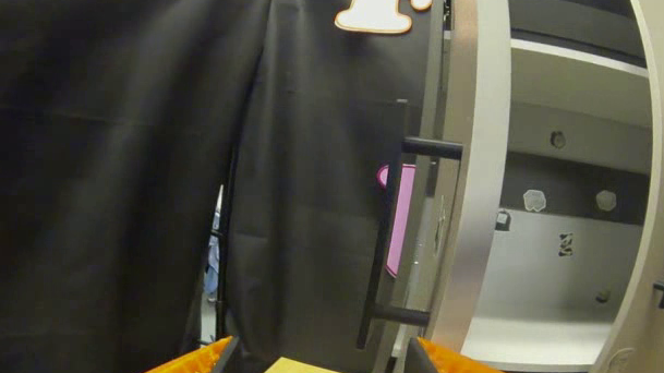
Question: dist the surface at x=182, y=13 to the surface at x=468, y=367?
Answer: ~25.6 inches

Question: dist the surface at x=629, y=151 to the surface at x=98, y=135?
Answer: ~35.4 inches

Question: dist the surface at x=354, y=182 to the surface at x=243, y=274?
Answer: ~13.0 inches

Question: Which is further off, the surface at x=182, y=13 or the surface at x=347, y=220?
Answer: Probably the surface at x=347, y=220.

Question: Say the depth of the surface at x=98, y=135.
Answer: The surface at x=98, y=135 sits about 15.8 inches away.

Question: At what distance from the camera does the surface at x=468, y=367 appear?
Answer: Roughly 4.0 inches from the viewpoint.

